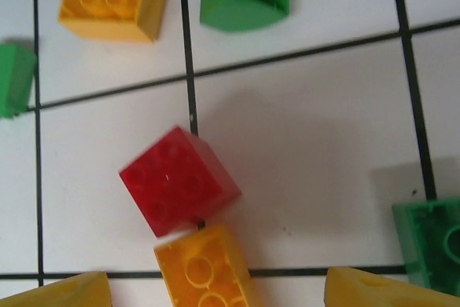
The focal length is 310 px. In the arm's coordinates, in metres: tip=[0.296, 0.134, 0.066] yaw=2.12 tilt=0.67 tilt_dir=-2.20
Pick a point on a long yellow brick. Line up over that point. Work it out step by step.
Long yellow brick: pixel (213, 294)
Spot straight below the gripper: (240, 268)
Error right in the image ≈ -0.011 m
Error up in the image ≈ -0.010 m
Image right, in the arm's axes = (cos(yaw), sin(yaw)) = (cos(2.12), sin(2.12)) = (-0.522, 0.853)
Image up, in the arm's axes = (-sin(yaw), cos(yaw)) = (-0.853, -0.522)
Move = error right × image right + error up × image up = -0.011 × (-0.522, 0.853) + (-0.010) × (-0.853, -0.522) = (0.014, -0.004) m
New position = tip + move = (0.296, 0.134) + (0.014, -0.004) = (0.310, 0.130) m
Length of the move = √(0.014² + (-0.004)²) = 0.015 m
Lined up before moving (within 0.02 m)? 0.015 < 0.02, so yes
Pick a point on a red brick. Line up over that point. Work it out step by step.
Red brick: pixel (179, 181)
Spot straight below the gripper: (240, 268)
Error right in the image ≈ -0.018 m
Error up in the image ≈ 0.034 m
Image right, in the arm's axes = (cos(yaw), sin(yaw)) = (cos(2.12), sin(2.12)) = (-0.522, 0.853)
Image up, in the arm's axes = (-sin(yaw), cos(yaw)) = (-0.853, -0.522)
Move = error right × image right + error up × image up = -0.018 × (-0.522, 0.853) + 0.034 × (-0.853, -0.522) = (-0.020, -0.033) m
New position = tip + move = (0.296, 0.134) + (-0.020, -0.033) = (0.276, 0.101) m
Length of the move = √((-0.020)² + (-0.033)²) = 0.039 m
Lined up before moving (within 0.02 m)? 0.039 ≥ 0.02, so no
